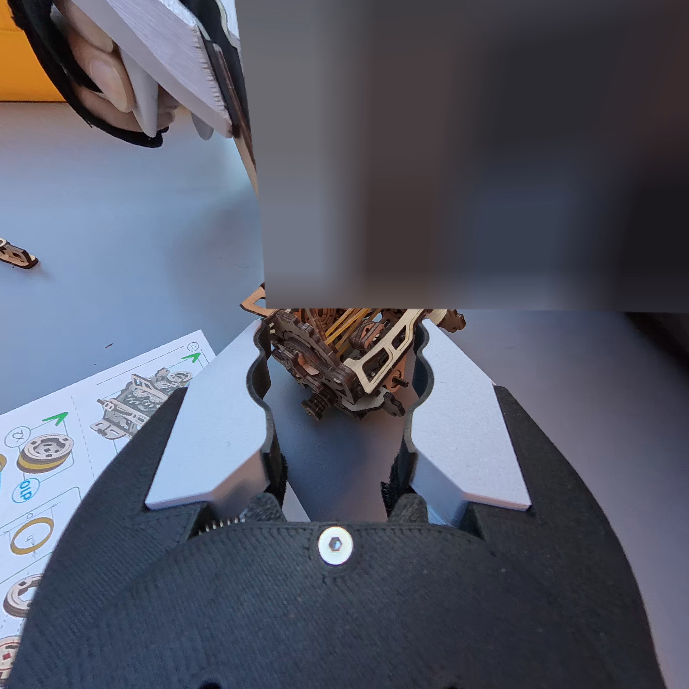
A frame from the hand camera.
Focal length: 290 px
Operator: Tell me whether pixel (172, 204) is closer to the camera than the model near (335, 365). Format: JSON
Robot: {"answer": false}
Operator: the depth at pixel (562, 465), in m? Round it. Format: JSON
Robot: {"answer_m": 0.07}
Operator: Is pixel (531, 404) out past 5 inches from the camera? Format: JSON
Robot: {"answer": true}
